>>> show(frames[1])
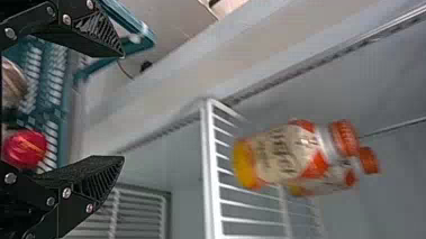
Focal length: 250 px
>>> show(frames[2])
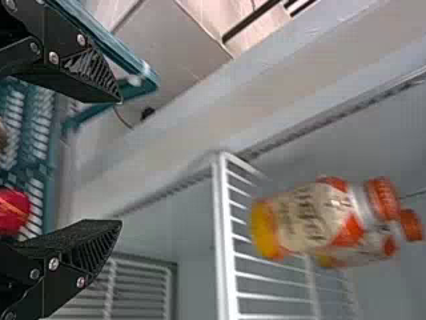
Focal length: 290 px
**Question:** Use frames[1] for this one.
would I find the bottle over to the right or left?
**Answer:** right

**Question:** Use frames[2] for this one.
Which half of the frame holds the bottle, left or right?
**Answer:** right

